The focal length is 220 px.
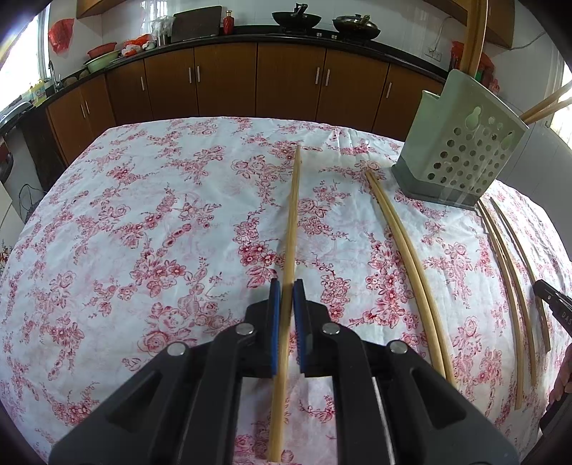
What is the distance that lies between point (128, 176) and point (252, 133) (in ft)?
0.511

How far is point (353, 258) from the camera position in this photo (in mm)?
149

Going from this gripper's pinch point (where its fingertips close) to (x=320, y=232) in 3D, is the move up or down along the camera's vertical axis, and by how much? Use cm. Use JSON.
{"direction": "up", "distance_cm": 3.6}

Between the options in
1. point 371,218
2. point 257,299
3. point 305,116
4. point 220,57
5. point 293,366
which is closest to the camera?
point 293,366

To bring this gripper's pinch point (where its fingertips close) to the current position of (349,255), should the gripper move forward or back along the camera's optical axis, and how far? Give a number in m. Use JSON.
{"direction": "forward", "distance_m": 0.019}

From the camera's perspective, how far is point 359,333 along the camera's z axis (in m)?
0.115

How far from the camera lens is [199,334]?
107mm

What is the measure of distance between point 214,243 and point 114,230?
9.4 cm

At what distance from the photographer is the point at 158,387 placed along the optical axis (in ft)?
0.140

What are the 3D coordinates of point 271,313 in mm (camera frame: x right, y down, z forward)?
(-5, 32, 85)

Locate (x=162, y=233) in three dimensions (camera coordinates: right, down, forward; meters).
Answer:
(-0.092, 0.000, 0.146)

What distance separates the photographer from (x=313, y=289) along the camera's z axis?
0.132 m

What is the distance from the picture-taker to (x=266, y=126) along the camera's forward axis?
268mm

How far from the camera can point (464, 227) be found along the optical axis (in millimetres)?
184

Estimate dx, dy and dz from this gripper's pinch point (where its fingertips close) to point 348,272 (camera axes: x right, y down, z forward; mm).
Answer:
(43, -9, 11)

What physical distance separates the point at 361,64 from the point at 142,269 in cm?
135.5

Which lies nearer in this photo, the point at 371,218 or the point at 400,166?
the point at 371,218

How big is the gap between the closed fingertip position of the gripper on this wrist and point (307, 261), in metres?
0.026

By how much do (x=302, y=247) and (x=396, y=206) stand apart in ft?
0.355

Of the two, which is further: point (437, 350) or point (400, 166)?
point (400, 166)

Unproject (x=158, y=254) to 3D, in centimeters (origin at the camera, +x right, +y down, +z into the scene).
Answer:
(-8.8, 1.5, 13.5)

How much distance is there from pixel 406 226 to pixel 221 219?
156 mm

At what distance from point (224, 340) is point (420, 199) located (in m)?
0.227

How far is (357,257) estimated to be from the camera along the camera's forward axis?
14.9cm

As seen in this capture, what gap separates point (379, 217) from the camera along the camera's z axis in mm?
177

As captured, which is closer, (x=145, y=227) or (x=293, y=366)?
(x=293, y=366)

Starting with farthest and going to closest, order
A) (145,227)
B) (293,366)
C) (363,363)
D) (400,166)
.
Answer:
1. (400,166)
2. (145,227)
3. (293,366)
4. (363,363)
